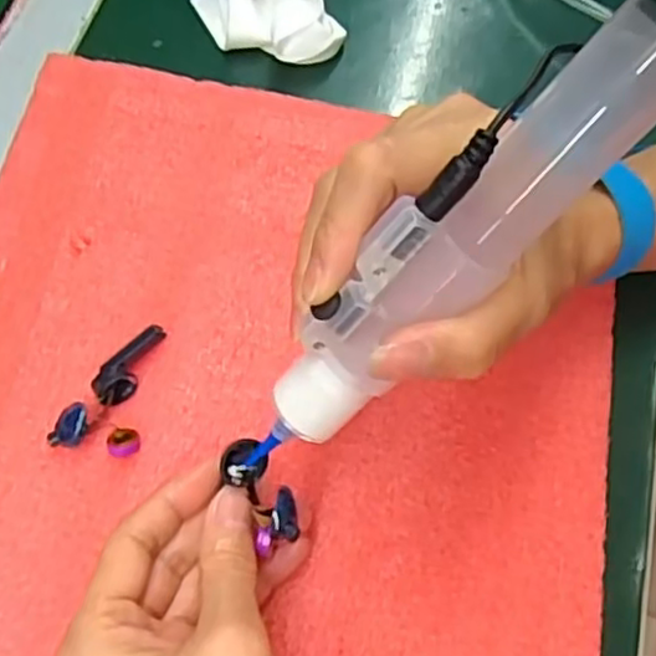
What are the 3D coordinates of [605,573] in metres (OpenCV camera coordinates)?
(0.101, 0.088, 0.295)

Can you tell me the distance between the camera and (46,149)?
35.3 centimetres

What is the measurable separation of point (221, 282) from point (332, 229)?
0.426ft

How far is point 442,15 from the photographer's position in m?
0.40

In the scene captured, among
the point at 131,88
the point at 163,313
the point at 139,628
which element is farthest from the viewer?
the point at 131,88

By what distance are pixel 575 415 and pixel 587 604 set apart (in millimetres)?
69

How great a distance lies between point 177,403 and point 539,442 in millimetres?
140

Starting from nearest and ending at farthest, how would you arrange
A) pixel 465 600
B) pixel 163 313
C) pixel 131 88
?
pixel 465 600 < pixel 163 313 < pixel 131 88

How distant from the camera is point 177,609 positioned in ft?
0.90

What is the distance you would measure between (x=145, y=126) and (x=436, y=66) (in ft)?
0.47

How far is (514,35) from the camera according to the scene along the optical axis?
0.41 meters

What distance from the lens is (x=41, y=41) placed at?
0.39 meters

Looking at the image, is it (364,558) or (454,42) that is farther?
(454,42)

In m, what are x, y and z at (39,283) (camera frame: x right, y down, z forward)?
(-0.115, -0.018, 0.328)

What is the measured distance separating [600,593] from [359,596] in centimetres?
8.6

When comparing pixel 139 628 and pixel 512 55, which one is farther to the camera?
pixel 512 55

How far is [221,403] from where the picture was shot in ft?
1.03

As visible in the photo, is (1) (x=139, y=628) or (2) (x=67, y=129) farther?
(2) (x=67, y=129)

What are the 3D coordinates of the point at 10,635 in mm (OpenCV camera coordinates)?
(-106, 102, 282)

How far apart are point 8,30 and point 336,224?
0.27 meters

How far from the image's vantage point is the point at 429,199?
202 millimetres

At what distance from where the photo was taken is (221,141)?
356mm

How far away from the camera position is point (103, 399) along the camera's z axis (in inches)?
11.96
